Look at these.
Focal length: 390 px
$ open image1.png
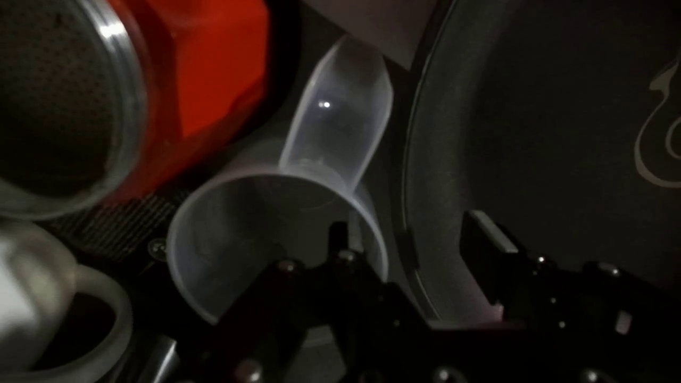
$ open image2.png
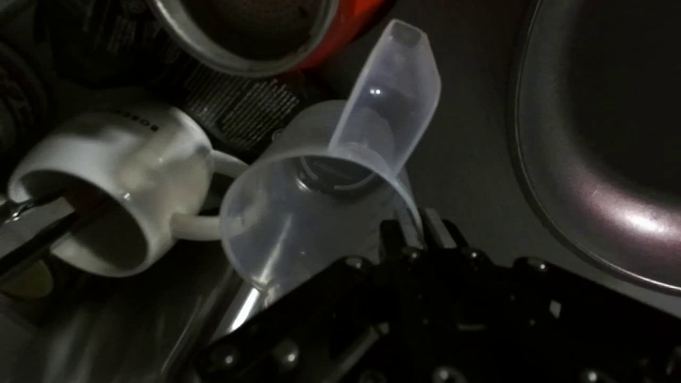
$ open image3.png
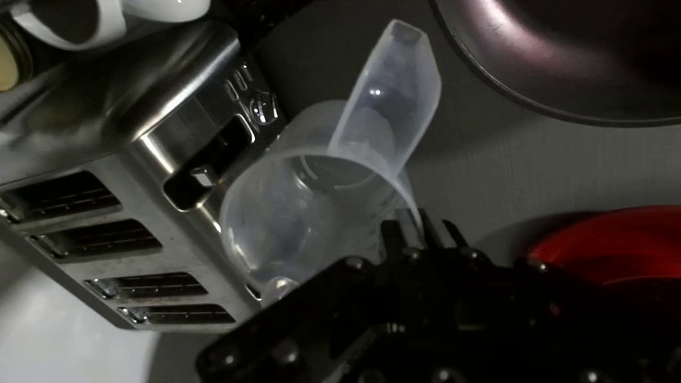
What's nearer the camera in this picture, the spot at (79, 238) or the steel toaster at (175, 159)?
The steel toaster at (175, 159).
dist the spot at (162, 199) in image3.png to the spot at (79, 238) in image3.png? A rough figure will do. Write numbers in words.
Sixteen centimetres.
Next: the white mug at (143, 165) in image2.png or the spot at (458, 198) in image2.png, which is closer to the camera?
The white mug at (143, 165) in image2.png.
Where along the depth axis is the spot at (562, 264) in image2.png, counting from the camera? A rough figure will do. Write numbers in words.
Thirty-two centimetres.
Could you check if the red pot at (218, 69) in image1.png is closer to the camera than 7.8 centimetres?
No.
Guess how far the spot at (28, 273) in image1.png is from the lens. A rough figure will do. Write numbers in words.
Twenty centimetres.
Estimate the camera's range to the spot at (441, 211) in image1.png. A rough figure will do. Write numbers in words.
Nineteen centimetres.
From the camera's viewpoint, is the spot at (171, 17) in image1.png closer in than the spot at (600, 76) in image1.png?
Yes.
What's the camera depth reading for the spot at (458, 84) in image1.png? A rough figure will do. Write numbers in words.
Seventeen centimetres.
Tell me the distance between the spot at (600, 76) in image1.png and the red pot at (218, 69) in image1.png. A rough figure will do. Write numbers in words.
Seventeen centimetres.
